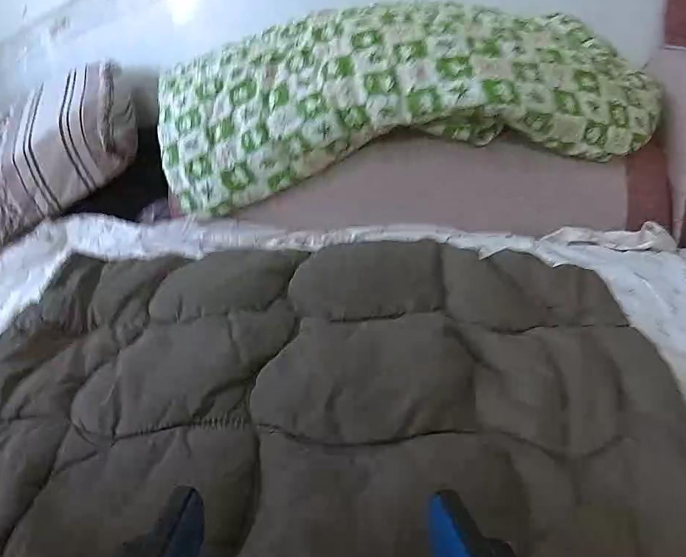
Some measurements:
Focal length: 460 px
Operator: The olive-brown quilted jacket near [360, 371] vs the green checked blanket near [397, 83]: is the first one nearer the camera?
(A) Yes
(B) No
Robot: (A)
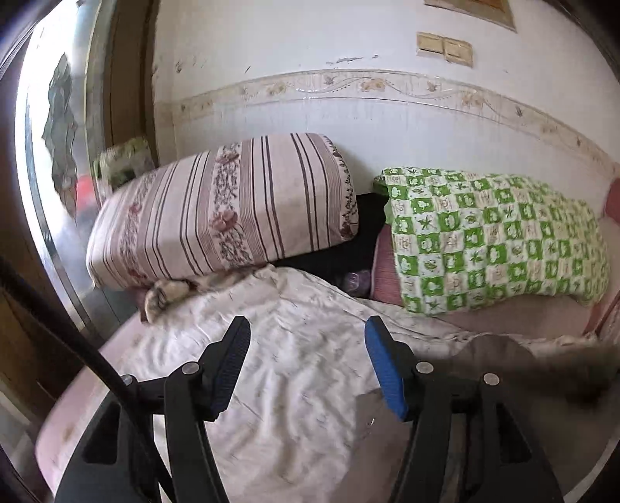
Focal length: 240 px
Operator: The white sheet near [279, 388] vs the surface at [343, 358]: is the first one nearer the camera?
(A) Yes
(B) No
Robot: (A)
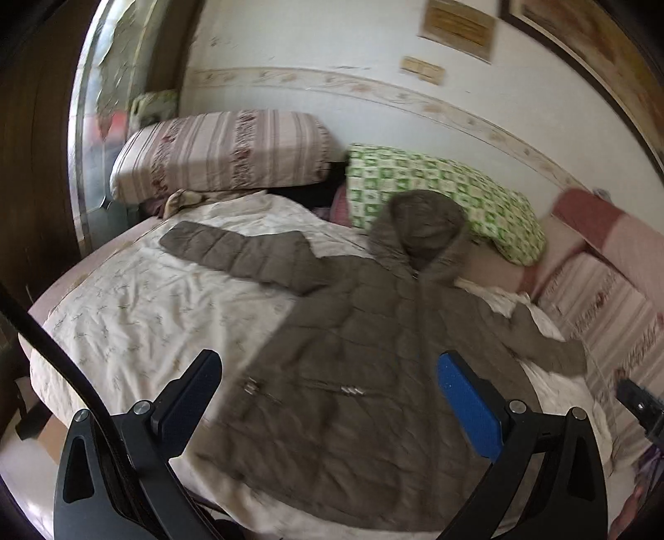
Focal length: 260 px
Operator: The grey-brown hooded puffer jacket near [374, 341] vs the green checked pillow near [442, 187]: is the first one nearer the camera?
(A) Yes
(B) No
Robot: (A)
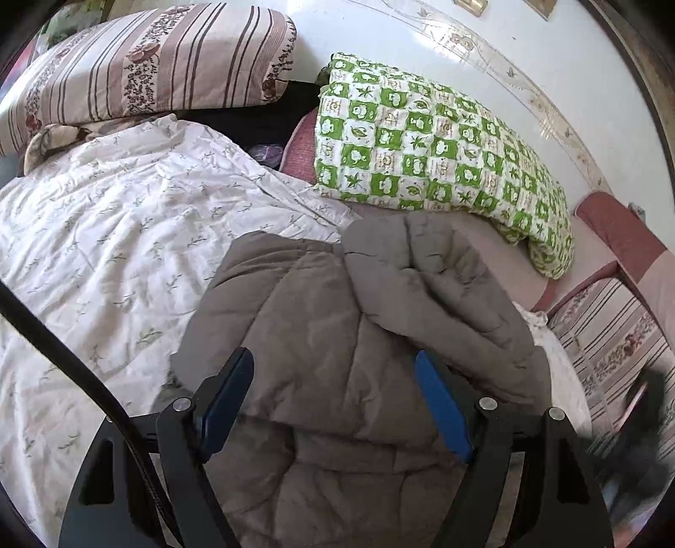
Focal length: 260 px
Operator: The grey padded jacket near [338, 337] vs the green checked pillow near [439, 148]: is the first one nearer the camera?
(A) Yes
(B) No
Robot: (A)
